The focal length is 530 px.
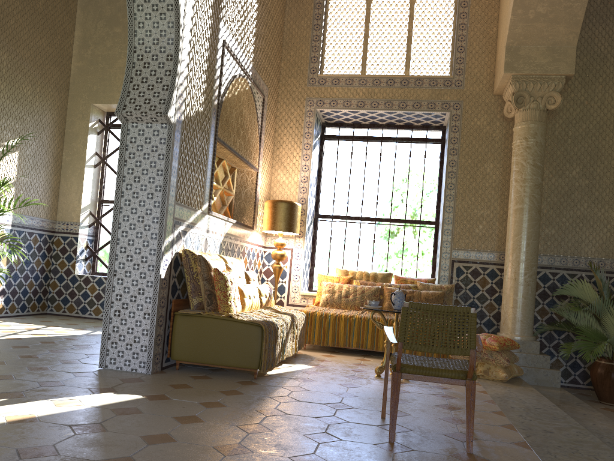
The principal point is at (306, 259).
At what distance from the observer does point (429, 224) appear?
38.8ft

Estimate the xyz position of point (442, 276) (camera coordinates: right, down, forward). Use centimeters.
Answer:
(276, 33, 1079)

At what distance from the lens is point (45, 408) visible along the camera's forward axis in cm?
469

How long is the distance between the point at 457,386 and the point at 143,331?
4311mm

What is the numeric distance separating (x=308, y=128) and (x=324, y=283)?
3436 mm

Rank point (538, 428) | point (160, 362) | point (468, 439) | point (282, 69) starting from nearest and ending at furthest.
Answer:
point (468, 439), point (538, 428), point (160, 362), point (282, 69)

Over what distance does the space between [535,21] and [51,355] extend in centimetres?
958

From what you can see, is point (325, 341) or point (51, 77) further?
point (51, 77)

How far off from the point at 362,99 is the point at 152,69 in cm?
565

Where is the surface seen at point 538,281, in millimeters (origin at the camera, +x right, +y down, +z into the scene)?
(4557, 414, 10466)

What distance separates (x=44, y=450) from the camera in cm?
368

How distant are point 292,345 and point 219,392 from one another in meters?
2.45

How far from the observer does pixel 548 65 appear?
9.56m

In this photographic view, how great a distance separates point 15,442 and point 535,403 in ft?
19.0

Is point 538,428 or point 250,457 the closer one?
point 250,457

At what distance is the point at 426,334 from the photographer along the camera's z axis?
14.9 feet

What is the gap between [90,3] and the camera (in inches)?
492

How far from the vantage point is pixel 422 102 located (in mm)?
11027

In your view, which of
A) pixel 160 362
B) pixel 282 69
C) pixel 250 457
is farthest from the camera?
pixel 282 69

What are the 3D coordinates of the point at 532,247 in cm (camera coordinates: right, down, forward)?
(410, -24, 966)

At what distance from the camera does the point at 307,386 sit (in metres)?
6.58

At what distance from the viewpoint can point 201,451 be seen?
12.8ft

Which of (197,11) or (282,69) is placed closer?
(197,11)
